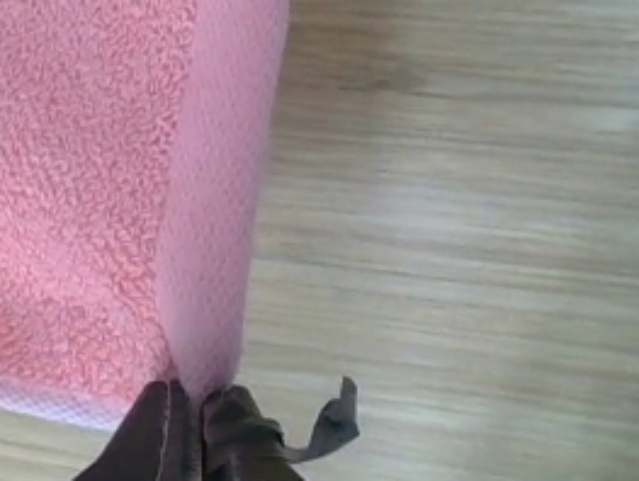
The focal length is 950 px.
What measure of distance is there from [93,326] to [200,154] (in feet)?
0.127

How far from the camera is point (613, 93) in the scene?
0.178 metres

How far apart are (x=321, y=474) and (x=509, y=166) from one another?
9.3 cm

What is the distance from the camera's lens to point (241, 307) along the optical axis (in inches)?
6.85

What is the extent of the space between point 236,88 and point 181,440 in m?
0.076

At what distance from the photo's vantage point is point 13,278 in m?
0.182

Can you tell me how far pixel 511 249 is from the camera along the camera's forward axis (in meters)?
0.197

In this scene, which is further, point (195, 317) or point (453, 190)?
point (453, 190)

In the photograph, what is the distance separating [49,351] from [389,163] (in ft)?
0.251

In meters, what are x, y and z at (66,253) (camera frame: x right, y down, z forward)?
(-0.049, 0.003, 0.180)

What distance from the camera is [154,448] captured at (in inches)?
4.34

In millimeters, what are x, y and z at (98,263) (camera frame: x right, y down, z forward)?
(-42, 4, 178)

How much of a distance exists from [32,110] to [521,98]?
92 millimetres

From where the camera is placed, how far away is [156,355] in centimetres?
17.3

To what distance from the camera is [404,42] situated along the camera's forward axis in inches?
7.12

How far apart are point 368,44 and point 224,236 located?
0.046m

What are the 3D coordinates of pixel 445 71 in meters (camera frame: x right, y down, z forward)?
(0.023, -0.031, 0.182)

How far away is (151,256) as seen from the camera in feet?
0.576

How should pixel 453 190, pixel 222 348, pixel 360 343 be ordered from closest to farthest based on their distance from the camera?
pixel 222 348, pixel 453 190, pixel 360 343

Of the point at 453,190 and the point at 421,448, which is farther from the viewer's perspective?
the point at 421,448

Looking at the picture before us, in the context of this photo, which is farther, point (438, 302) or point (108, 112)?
point (438, 302)

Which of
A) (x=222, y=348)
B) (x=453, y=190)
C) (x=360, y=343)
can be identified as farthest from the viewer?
(x=360, y=343)

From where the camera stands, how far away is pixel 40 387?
7.12 inches
